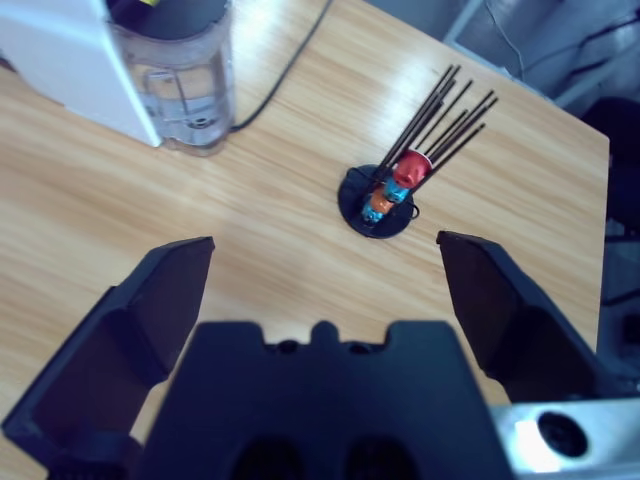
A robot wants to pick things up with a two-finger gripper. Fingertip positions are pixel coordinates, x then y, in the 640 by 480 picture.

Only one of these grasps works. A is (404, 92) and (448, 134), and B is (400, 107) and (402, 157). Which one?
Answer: A

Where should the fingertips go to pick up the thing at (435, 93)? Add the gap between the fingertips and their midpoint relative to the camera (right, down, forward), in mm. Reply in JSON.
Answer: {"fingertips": [[408, 106], [437, 131]], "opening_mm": 34, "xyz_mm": [85, -119, 262]}

